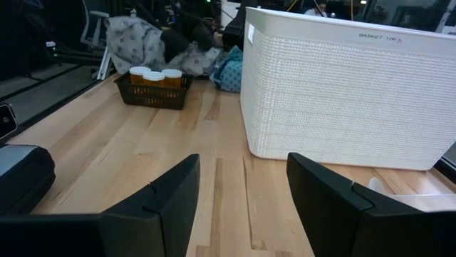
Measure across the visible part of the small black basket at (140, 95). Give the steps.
Physical span ≈ 14.1 cm
Edge pixels: (119, 90), (186, 92)
Apparent span = √((186 - 119)² + (92 - 90)²) = 67 px
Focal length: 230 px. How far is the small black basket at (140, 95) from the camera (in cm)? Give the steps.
Depth = focal length × physical span / apparent span = 230 × 14.1 / 67 = 48.4 cm
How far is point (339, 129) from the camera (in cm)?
35.8
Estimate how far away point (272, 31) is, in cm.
27.5
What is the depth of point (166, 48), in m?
0.562
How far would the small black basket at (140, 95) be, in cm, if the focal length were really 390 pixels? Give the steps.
Depth = focal length × physical span / apparent span = 390 × 14.1 / 67 = 82.1 cm
